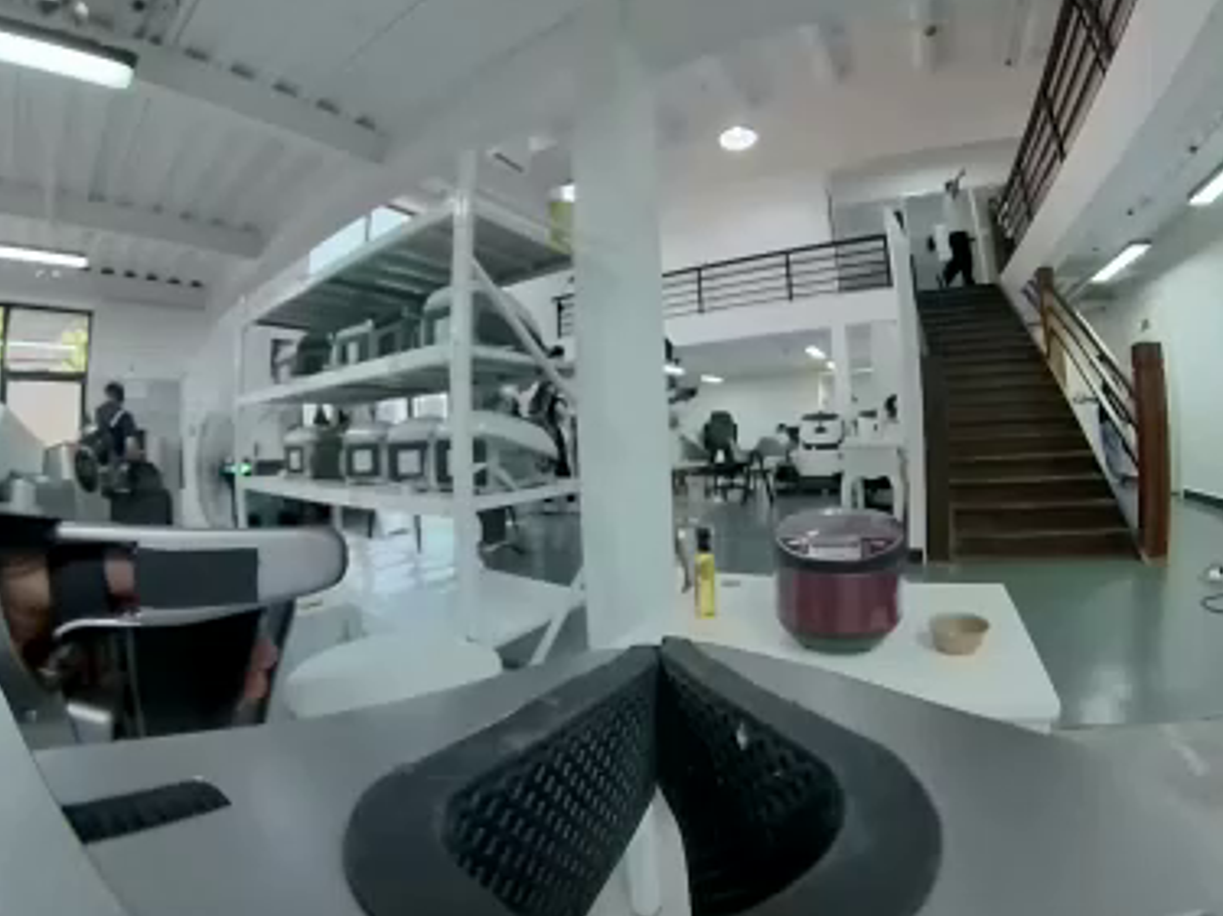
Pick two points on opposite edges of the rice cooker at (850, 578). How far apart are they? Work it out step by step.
Real size ≈ 21.7 cm
Endpoints: (774, 578), (898, 578)
Apparent size = 898 - 774 = 124 px
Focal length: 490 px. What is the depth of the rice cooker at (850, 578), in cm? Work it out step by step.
Depth = focal length × real size / apparent size = 490 × 21.7 / 124 = 85.8 cm
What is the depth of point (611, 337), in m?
1.558
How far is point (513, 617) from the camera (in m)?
1.489
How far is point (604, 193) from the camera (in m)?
1.598
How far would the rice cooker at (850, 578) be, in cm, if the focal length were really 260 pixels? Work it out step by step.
Depth = focal length × real size / apparent size = 260 × 21.7 / 124 = 45.5 cm
